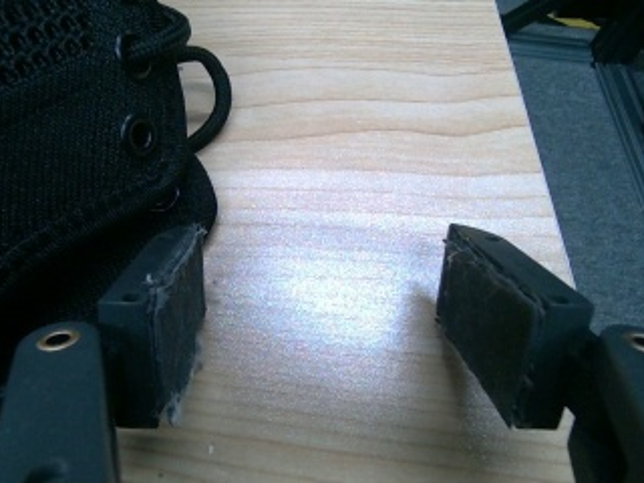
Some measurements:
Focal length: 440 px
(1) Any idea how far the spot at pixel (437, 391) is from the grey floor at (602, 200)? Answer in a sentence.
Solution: Taking depth into account, the spot at pixel (437, 391) and the grey floor at (602, 200) are 0.879 meters apart.
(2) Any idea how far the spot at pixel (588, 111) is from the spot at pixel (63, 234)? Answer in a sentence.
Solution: Taking depth into account, the spot at pixel (588, 111) and the spot at pixel (63, 234) are 1.065 meters apart.
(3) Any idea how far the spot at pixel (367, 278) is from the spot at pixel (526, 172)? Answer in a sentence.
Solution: Taking depth into account, the spot at pixel (367, 278) and the spot at pixel (526, 172) are 0.061 meters apart.
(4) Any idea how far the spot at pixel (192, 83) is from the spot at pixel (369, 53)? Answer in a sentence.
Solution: Taking depth into account, the spot at pixel (192, 83) and the spot at pixel (369, 53) are 0.063 meters apart.
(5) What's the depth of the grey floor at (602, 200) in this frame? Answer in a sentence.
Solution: The camera is separated from the grey floor at (602, 200) by 0.832 meters.
